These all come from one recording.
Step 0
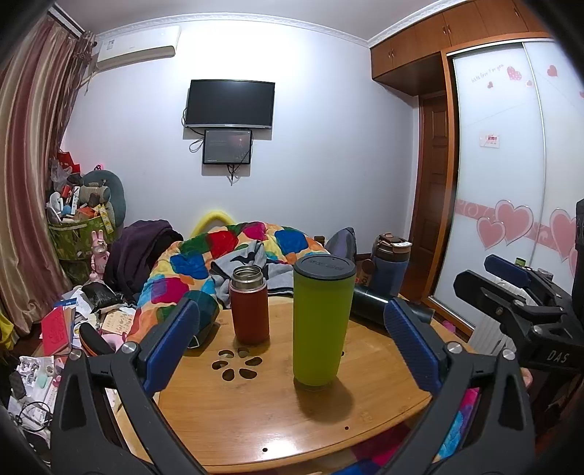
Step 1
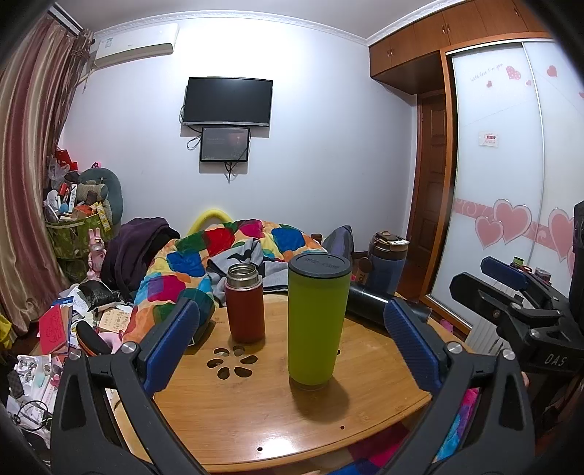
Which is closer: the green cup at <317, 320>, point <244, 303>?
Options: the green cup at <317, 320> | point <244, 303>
the green cup at <317, 320>
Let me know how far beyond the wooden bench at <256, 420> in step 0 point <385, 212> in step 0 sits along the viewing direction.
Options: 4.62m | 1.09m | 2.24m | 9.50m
2.24m
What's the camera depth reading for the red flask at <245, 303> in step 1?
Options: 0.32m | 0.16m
0.32m
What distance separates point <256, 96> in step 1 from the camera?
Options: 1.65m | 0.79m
1.65m
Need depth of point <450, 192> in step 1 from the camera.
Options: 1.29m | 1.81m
1.29m
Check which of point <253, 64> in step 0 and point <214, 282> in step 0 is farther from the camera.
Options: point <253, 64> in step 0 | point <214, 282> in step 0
point <253, 64> in step 0
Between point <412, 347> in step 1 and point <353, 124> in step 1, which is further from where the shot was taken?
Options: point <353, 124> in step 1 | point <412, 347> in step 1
point <353, 124> in step 1
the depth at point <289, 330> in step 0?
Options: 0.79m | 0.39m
0.39m
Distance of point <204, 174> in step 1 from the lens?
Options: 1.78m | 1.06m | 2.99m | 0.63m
1.78m
